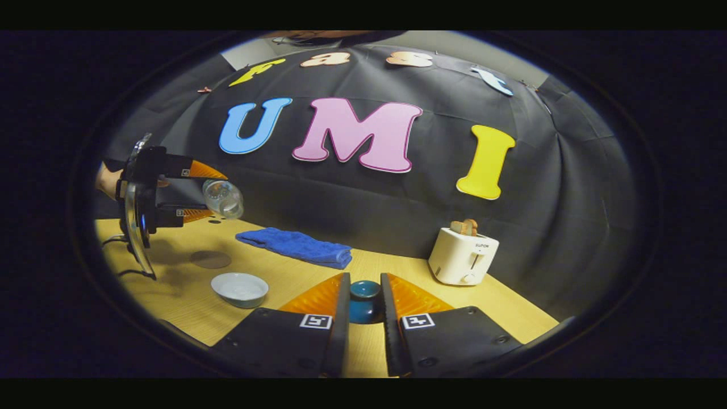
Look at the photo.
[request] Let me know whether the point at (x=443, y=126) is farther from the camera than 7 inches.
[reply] yes
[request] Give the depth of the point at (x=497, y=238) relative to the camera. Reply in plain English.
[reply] Roughly 19.8 inches from the viewpoint.
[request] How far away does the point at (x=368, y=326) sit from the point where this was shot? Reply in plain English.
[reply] Estimated at 7.8 inches.
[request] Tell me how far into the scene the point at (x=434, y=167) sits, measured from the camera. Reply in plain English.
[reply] The depth is 18.5 inches.
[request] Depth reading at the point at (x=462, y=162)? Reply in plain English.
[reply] Its depth is about 17.9 inches.
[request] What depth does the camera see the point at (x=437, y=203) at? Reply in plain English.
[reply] About 19.7 inches from the camera.
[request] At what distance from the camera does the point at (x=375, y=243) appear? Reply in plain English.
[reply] Depth: 21.8 inches.
